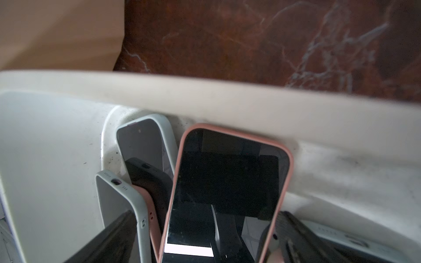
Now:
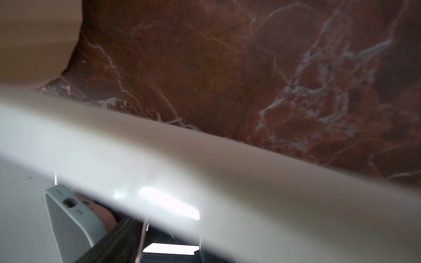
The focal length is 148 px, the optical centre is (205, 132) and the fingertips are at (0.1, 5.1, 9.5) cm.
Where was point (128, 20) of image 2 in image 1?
[159, 32]
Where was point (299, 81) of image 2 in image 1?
[306, 67]
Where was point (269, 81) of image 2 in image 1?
[279, 70]
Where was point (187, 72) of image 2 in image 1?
[208, 68]
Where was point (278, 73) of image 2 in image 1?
[287, 62]
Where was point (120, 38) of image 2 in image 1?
[153, 46]
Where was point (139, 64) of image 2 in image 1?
[168, 65]
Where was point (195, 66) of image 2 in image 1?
[215, 63]
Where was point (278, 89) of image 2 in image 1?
[287, 75]
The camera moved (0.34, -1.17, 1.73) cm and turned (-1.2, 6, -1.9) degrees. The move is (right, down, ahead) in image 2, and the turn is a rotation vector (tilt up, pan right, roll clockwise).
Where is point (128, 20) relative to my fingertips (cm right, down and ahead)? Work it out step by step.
Match in image 1: (159, 32)
Lens distortion: small
With the camera's turn undone = (159, 32) rotated by (1.2, -6, 1.9) degrees = (144, 22)
Parallax in x = 144 - 128 = 16 px
Pixels from centre = 144 - 205 = -61 px
Depth = (focal length * move right - pixels from centre * move ahead) / parallax = (148 * 0.34 - (-61) * 1.73) / 16 = (50.32 - (-105.53)) / 16 = 155.85 / 16 = 9.7 cm
Right of the camera ~ -5.1 cm
Down from the camera ~ -6.9 cm
Offset = (right, down, depth) - fingertips = (-5.1, -6.9, 9.7) - (0.1, 5.1, 9.5) = (-5.2, -12.0, 0.2) cm
Between the fingers? no
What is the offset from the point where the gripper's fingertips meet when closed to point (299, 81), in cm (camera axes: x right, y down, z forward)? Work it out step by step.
Match in image 1: (306, 67)
Lens distortion: small
With the camera's turn undone = (306, 67) rotated by (1.2, -6, 1.9) degrees = (287, 70)
Parallax in x = 287 - 299 = -12 px
Pixels from centre = 287 - 205 = 82 px
Depth = (focal length * move right - pixels from centre * move ahead) / parallax = (148 * 0.34 - 82 * 1.73) / (-12) = (50.32 - 141.86) / (-12) = -91.54 / (-12) = 7.6 cm
Right of the camera = (x - centre x) * depth / focal length = (299 - 205) * 7.6 / 148 = 4.8 cm
Down from the camera = (y - centre y) * depth / focal length = (81 - 132) * 7.6 / 148 = -2.6 cm
Offset = (right, down, depth) - fingertips = (4.8, -2.6, 7.6) - (0.1, 5.1, 9.5) = (4.7, -7.7, -1.9) cm
Between the fingers? no
